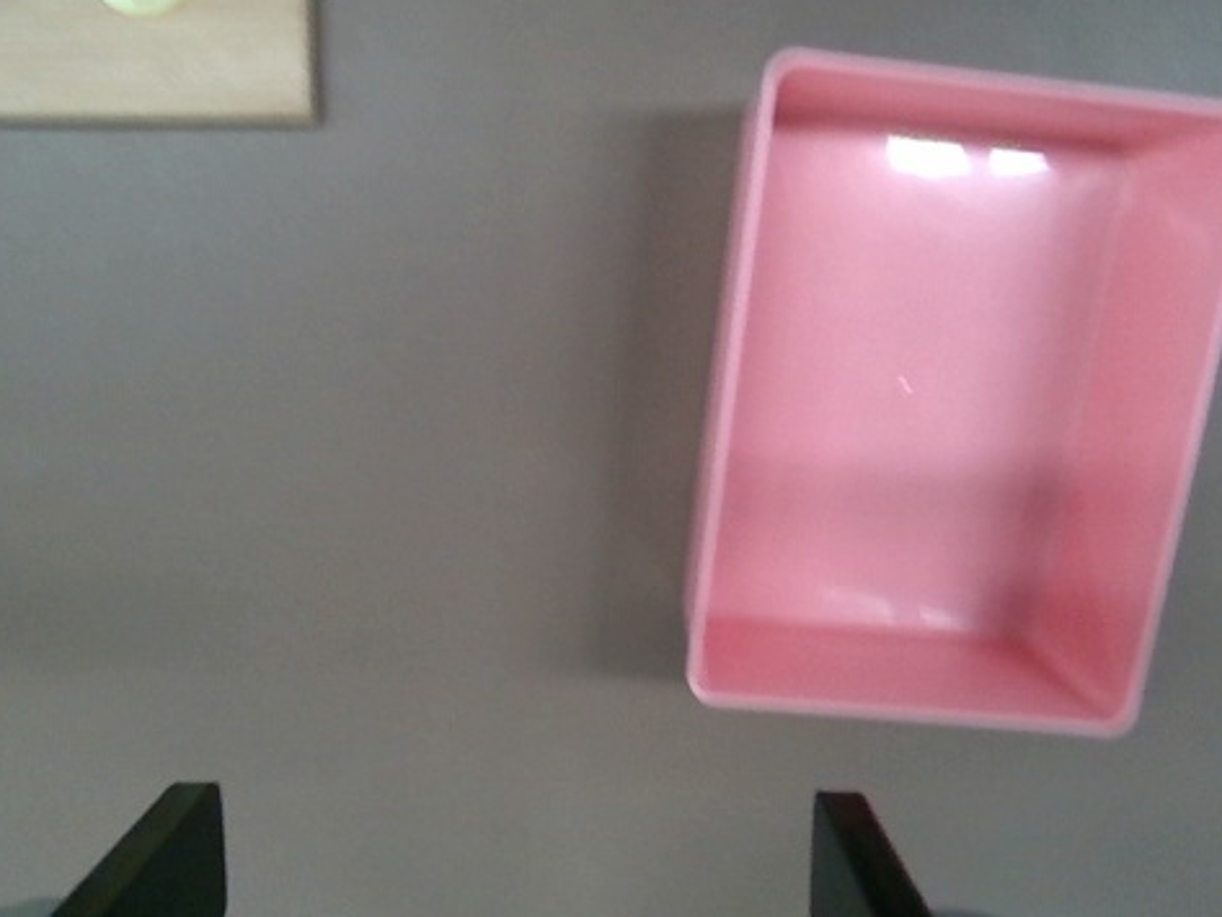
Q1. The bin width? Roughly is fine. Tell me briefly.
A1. Maybe 246 millimeters.

